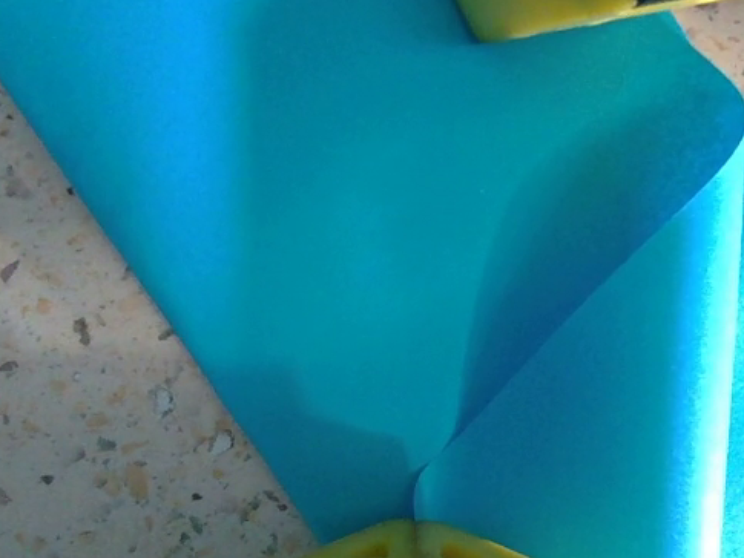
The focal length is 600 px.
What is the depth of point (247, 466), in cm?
9.3
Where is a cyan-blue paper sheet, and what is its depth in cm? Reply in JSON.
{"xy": [479, 282], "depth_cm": 9.4}
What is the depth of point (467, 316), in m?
0.09
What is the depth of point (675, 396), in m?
0.09
